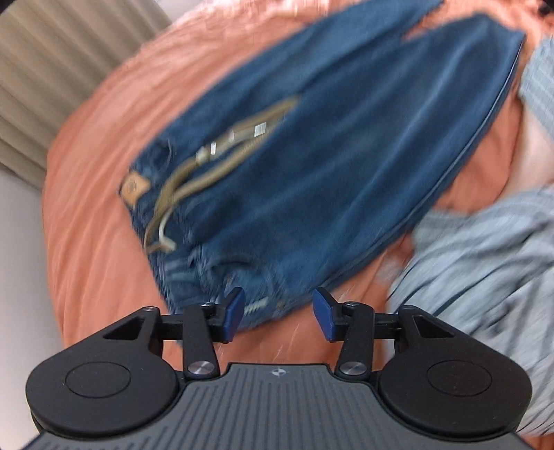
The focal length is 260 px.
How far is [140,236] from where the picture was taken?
28.6 cm

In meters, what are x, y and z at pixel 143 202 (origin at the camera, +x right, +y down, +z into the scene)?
(-0.180, -0.037, 0.301)

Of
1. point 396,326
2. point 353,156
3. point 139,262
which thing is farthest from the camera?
point 139,262

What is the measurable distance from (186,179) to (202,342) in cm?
25.2

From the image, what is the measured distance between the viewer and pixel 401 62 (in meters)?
0.285

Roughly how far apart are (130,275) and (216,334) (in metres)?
0.268

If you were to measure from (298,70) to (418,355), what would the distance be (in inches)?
16.12

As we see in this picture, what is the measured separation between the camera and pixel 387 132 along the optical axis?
252 mm

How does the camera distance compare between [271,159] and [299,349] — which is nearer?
[299,349]

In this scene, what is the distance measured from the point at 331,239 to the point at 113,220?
330 millimetres

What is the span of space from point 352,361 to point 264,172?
0.715ft

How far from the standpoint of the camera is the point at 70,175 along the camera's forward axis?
1.498ft

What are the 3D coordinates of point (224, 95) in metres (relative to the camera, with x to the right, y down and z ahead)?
(-0.087, -0.212, 0.355)

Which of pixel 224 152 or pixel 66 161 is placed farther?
pixel 66 161

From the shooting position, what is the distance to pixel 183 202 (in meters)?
0.276

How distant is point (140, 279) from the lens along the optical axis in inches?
11.20

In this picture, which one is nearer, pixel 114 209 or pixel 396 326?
pixel 396 326

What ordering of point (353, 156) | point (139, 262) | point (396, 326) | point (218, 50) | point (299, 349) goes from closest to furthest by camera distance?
point (396, 326) < point (299, 349) < point (353, 156) < point (139, 262) < point (218, 50)

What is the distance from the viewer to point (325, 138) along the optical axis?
0.262 metres

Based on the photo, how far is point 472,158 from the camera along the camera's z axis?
0.709 feet

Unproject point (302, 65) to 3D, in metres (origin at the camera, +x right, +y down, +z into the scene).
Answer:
(0.036, -0.267, 0.352)

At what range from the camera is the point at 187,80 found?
0.433m

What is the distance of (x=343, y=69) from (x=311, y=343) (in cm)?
36.2
